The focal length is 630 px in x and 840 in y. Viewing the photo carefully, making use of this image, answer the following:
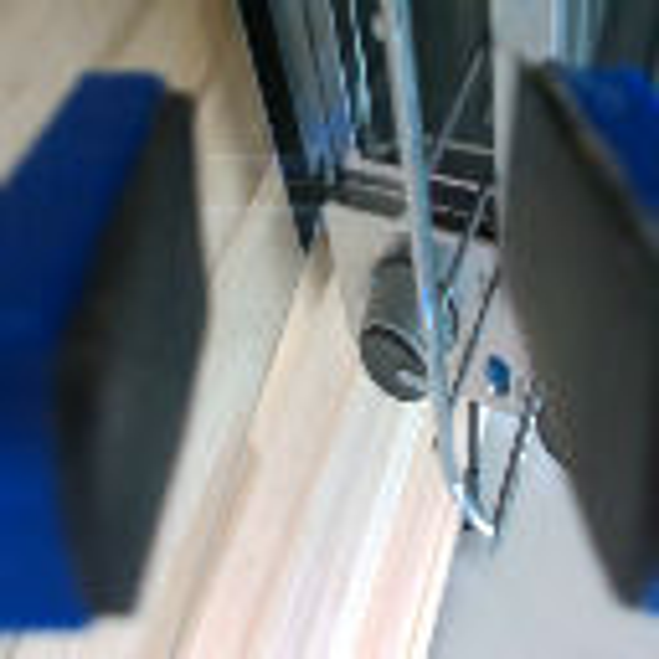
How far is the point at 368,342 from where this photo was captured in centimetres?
23.4

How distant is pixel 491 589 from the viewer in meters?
0.634

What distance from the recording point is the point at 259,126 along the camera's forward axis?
8.78 inches

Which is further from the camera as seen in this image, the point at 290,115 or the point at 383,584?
the point at 383,584

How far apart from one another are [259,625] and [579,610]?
43.7cm

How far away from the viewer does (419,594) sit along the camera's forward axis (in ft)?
1.730

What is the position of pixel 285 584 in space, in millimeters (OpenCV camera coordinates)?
(-21, 91, 303)

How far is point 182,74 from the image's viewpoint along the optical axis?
0.188 meters

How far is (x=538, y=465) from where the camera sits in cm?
68.8

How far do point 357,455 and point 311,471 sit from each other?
5.8 cm

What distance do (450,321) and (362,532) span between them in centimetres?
18.1

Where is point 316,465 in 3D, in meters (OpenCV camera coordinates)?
(-0.007, 0.051, 0.315)

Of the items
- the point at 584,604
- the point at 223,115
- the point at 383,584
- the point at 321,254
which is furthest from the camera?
the point at 584,604

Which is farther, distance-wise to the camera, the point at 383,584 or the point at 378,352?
the point at 383,584

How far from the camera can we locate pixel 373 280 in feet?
0.783

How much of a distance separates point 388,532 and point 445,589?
0.739 ft

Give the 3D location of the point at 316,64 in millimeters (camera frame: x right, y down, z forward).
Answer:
(-5, -65, 209)

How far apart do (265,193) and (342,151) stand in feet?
0.098

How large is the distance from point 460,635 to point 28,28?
580 millimetres

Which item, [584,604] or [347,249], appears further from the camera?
[584,604]

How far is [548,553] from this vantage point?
64.3cm

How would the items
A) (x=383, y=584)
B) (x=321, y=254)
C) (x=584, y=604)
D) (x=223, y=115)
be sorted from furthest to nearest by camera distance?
1. (x=584, y=604)
2. (x=383, y=584)
3. (x=321, y=254)
4. (x=223, y=115)

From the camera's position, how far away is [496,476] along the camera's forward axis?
681 millimetres
